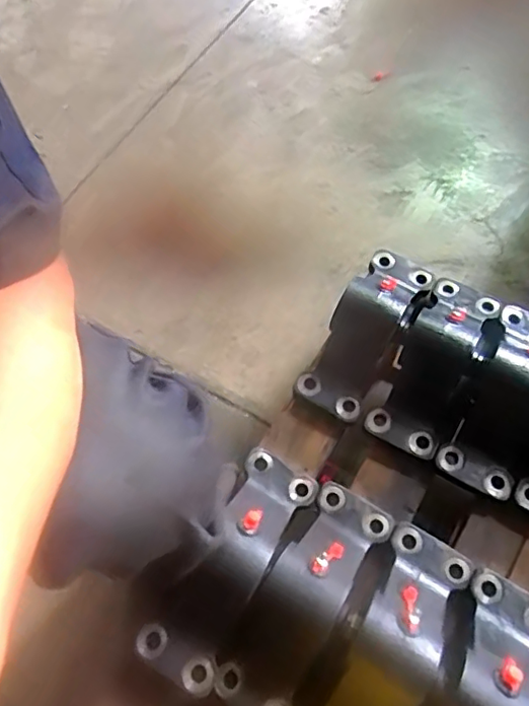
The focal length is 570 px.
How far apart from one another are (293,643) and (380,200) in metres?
0.681

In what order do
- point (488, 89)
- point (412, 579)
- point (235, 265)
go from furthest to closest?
point (488, 89)
point (235, 265)
point (412, 579)

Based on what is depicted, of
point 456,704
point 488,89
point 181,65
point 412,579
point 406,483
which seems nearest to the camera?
point 456,704

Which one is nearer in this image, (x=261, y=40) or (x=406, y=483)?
(x=406, y=483)

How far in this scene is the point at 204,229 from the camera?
0.943 meters

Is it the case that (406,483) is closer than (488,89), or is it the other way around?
(406,483)

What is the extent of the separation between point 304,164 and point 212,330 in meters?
0.360

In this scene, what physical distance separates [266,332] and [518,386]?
37.2 cm

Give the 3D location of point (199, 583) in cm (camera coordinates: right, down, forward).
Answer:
(-6.5, 22.9, 58.7)

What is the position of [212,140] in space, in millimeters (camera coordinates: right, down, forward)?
(-98, -400, 1054)

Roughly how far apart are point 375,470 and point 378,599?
0.466 ft

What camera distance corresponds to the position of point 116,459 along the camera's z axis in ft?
0.935

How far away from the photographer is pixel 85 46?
1140mm

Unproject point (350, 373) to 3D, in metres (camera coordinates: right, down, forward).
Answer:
(0.097, 0.023, 0.647)

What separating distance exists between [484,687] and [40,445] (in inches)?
17.13

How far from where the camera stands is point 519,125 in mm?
946

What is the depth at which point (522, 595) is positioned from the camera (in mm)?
559

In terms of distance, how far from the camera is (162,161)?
3.338 ft

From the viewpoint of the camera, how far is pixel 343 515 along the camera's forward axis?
0.601m

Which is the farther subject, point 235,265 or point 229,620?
point 235,265

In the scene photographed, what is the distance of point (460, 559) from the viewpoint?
0.574 metres

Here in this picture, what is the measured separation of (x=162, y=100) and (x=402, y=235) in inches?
21.83

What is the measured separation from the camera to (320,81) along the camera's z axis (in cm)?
107.4
